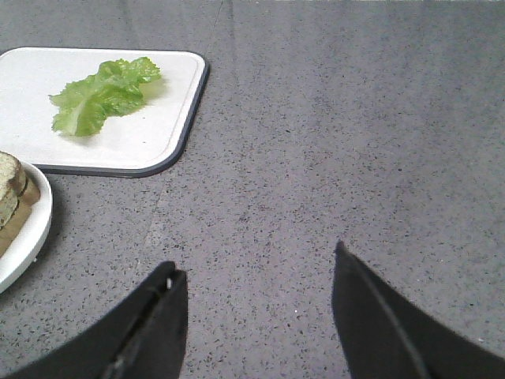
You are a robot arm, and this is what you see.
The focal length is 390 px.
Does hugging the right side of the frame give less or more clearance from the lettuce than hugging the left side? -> more
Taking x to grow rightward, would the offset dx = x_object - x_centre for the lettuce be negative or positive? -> negative
